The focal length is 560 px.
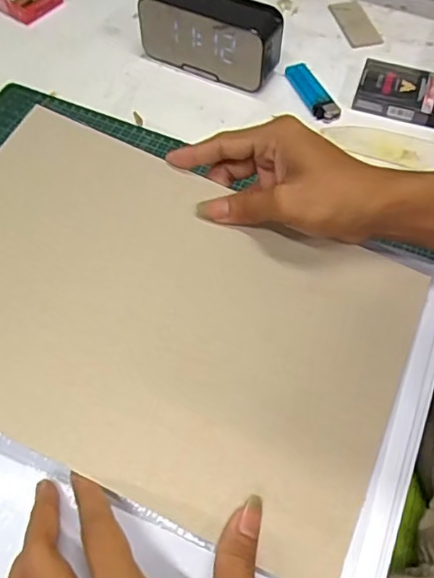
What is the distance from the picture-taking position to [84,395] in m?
0.33

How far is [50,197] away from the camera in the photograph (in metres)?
0.38

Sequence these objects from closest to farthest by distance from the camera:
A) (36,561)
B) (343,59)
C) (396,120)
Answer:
(36,561)
(396,120)
(343,59)

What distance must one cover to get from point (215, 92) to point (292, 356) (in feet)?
1.07

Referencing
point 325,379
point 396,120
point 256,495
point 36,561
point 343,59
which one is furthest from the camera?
point 343,59

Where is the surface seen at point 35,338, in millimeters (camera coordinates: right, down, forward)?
(-109, 30, 337)

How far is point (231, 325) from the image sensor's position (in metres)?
0.35

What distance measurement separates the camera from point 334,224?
34.3cm

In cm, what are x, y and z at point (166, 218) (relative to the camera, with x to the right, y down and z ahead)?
(-3.4, -4.8, 37.8)

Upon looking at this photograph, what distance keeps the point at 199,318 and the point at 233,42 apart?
1.006ft

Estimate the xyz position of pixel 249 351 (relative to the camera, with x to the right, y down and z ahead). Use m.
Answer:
(0.020, 0.039, 0.348)

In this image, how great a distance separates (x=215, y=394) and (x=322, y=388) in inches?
2.64

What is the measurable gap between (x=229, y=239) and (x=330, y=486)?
0.16m

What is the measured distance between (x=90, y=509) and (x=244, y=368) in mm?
116

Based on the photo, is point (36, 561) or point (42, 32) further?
point (42, 32)

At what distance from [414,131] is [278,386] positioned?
0.32 meters

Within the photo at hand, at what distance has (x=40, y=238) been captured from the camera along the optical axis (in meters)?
0.37

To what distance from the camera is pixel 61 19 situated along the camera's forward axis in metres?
0.63

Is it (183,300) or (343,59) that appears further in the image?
(343,59)

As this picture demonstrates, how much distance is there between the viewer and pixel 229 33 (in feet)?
1.69

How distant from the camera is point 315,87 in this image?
1.823 ft

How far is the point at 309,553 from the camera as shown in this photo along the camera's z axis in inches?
11.77

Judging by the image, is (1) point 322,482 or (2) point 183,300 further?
(2) point 183,300
